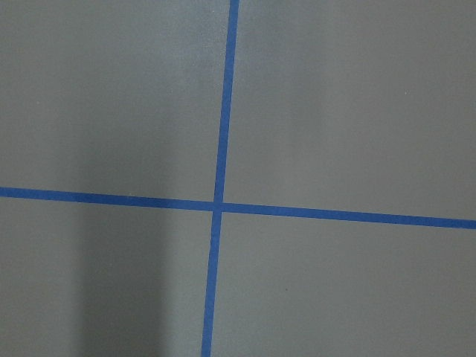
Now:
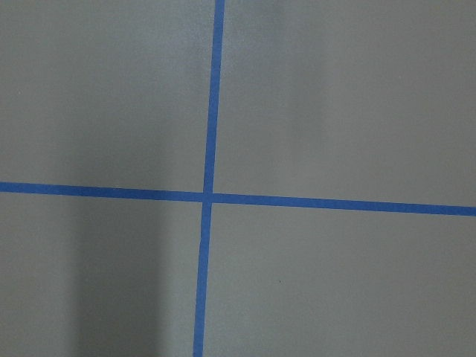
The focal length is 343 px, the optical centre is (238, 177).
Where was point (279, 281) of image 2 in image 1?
[285, 289]
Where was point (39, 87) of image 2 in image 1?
[55, 96]
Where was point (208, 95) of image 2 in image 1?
[220, 108]
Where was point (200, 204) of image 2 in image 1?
[210, 213]
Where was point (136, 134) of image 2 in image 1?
[149, 144]
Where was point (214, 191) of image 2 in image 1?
[224, 201]
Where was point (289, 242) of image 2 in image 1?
[296, 251]
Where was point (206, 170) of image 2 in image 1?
[216, 180]
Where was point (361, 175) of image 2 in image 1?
[366, 188]
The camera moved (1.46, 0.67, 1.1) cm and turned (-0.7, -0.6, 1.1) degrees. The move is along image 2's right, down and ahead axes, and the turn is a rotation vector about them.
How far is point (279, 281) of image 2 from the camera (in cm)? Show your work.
Same point in image 1: (285, 289)
Lens distortion: small
With the camera's turn undone = (285, 289) rotated by (0.7, 0.6, -1.1) degrees = (291, 284)
Disparity in x = 291 - 279 = 12 px
Pixels from centre = 291 - 238 = 53 px
Depth = (focal length × move right - pixels from centre × move ahead) / disparity = (343 × 1.46 - 53 × 1.1) / 12 = (500.78 - 58.3) / 12 = 442.48 / 12 = 36.9 cm
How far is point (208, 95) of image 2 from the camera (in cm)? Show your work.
Same point in image 1: (220, 108)
Lens distortion: small
With the camera's turn undone = (220, 108) rotated by (0.7, 0.6, -1.1) degrees = (222, 104)
Disparity in x = 222 - 208 = 14 px
Pixels from centre = 222 - 238 = -16 px
Depth = (focal length × move right - pixels from centre × move ahead) / disparity = (343 × 1.46 - (-16) × 1.1) / 14 = (500.78 - (-17.6)) / 14 = 518.38 / 14 = 37.0 cm
